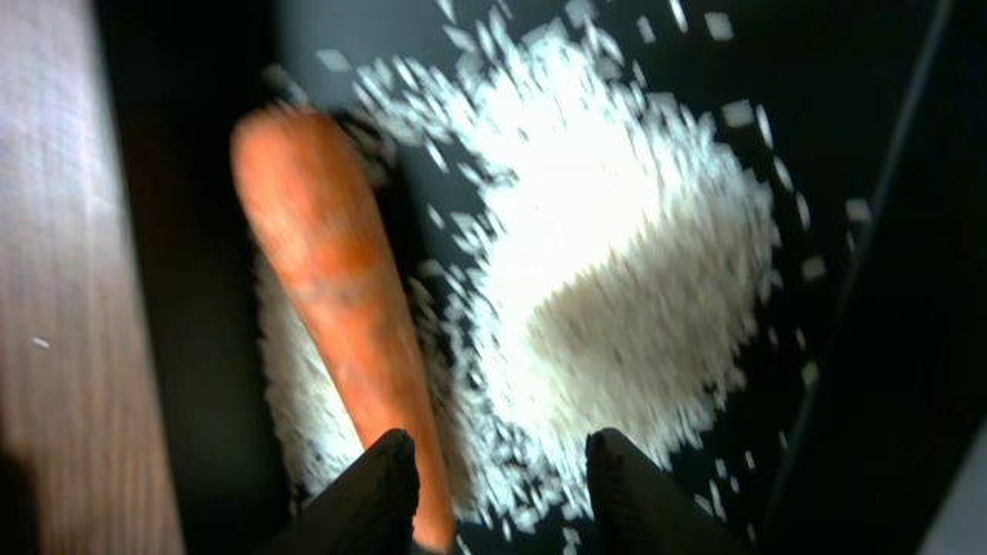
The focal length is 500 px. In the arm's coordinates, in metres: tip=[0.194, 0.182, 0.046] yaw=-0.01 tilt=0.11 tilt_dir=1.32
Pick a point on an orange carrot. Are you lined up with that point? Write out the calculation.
Orange carrot: pixel (303, 190)
Spot straight below the gripper: (489, 327)
Gap right in the picture ≈ -0.042 m
Gap up in the picture ≈ 0.044 m
Picture right, in the arm's axes = (cos(yaw), sin(yaw)) = (cos(-0.01), sin(-0.01)) = (1.000, -0.010)
Picture up, in the arm's axes = (-sin(yaw), cos(yaw)) = (0.010, 1.000)
Move = gap right · picture right + gap up · picture up = -0.042 · (1.000, -0.010) + 0.044 · (0.010, 1.000) = (-0.042, 0.044) m
Target = tip + move = (0.194, 0.182) + (-0.042, 0.044) = (0.152, 0.226) m
Length of the move = √((-0.042)² + 0.044²) = 0.061 m
Lined up (within 0.02 m)? 0.061 ≥ 0.02, so no
